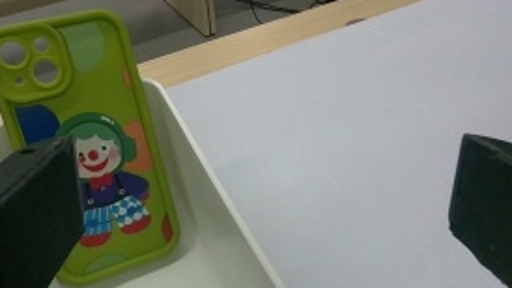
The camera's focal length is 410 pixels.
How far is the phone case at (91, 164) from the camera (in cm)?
23.2
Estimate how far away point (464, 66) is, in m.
0.393
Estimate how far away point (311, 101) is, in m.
0.368
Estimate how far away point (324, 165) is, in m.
0.306
